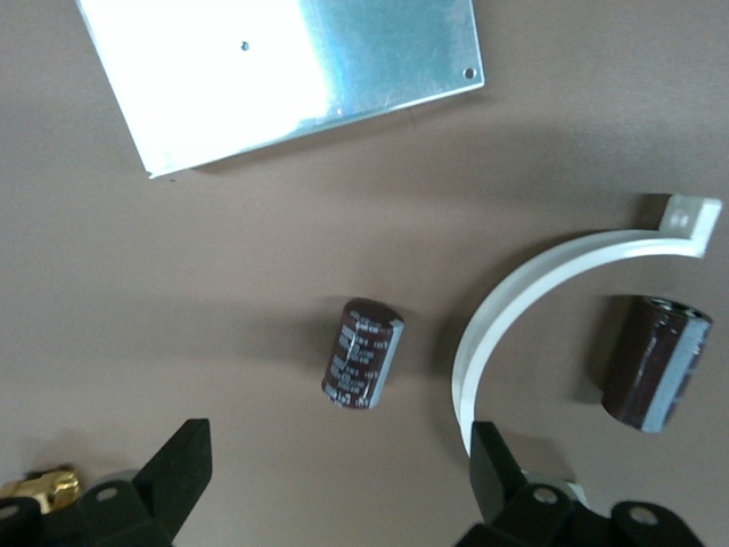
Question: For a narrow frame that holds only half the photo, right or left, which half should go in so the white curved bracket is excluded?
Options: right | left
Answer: left

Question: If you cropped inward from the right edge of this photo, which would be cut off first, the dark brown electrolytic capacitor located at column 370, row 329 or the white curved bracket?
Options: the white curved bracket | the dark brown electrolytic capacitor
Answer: the white curved bracket

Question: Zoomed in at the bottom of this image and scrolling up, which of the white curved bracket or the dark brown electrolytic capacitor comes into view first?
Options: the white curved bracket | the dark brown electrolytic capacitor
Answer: the dark brown electrolytic capacitor

